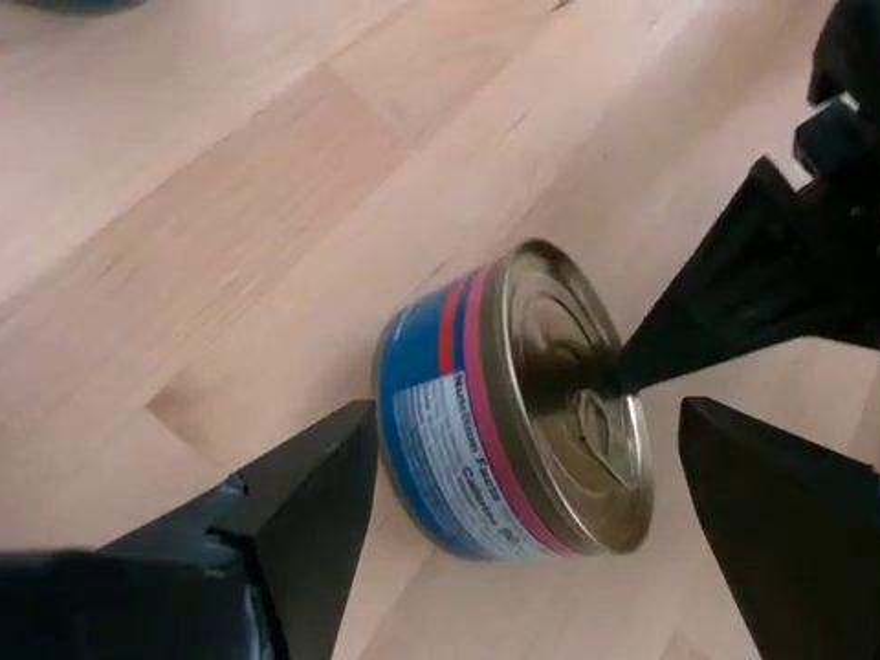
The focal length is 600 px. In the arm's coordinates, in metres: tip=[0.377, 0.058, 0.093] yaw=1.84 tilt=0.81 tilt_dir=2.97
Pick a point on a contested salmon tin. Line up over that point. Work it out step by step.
Contested salmon tin: pixel (510, 413)
Where the gripper would land: (385, 478)
Offset right in the picture ≈ 0.018 m
Offset up in the picture ≈ 0.012 m
Picture right, in the arm's axes = (cos(yaw), sin(yaw)) = (cos(1.84), sin(1.84)) = (-0.266, 0.964)
Picture up, in the arm's axes = (-sin(yaw), cos(yaw)) = (-0.964, -0.266)
Move = offset right × picture right + offset up × picture up = 0.018 × (-0.266, 0.964) + 0.012 × (-0.964, -0.266) = (-0.016, 0.014) m
Target = tip + move = (0.377, 0.058) + (-0.016, 0.014) = (0.361, 0.072) m
Length of the move = √((-0.016)² + 0.014²) = 0.021 m
Lined up before the move (within 0.02 m)? 0.021 ≥ 0.02, so no
